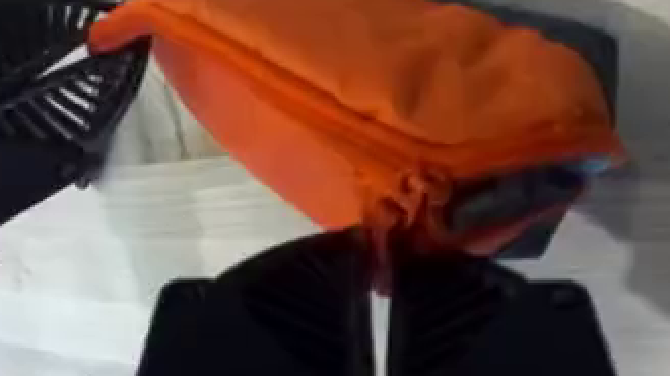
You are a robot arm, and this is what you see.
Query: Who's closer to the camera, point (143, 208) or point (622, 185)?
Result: point (622, 185)
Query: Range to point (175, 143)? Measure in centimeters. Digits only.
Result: 42.9
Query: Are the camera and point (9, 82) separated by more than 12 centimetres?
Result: yes
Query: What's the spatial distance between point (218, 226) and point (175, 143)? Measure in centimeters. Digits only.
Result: 5.4
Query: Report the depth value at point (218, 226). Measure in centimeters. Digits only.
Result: 42.1
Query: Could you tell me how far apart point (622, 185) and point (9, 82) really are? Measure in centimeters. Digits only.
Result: 23.2
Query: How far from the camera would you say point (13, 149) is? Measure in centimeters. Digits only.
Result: 28.3
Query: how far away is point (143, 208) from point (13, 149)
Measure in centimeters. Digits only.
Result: 18.1
